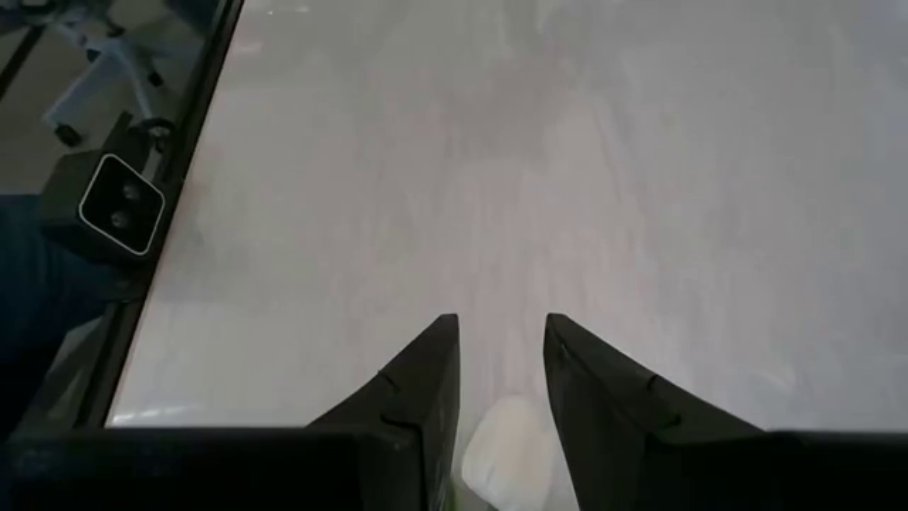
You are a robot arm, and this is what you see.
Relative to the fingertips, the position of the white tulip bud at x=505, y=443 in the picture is lower.
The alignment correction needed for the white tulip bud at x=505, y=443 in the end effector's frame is 1 cm to the right and 8 cm down.
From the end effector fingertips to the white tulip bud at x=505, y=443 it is 9 cm.
